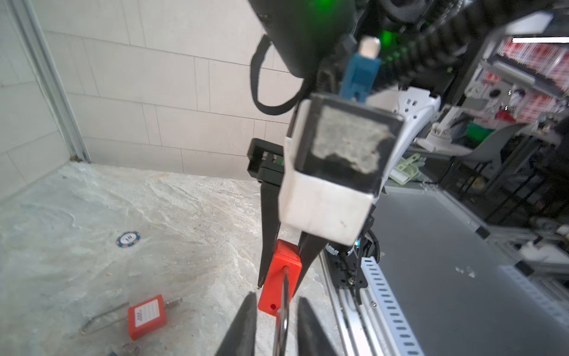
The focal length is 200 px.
**Turning the photo 90 degrees so its right edge becomes the bottom, would the poker chip @ (129, 238) be above or below the gripper?**
above

**If the red lock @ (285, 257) were packed so it is in the same image column as the poker chip @ (129, 238), would that mean pushing it left?**
yes

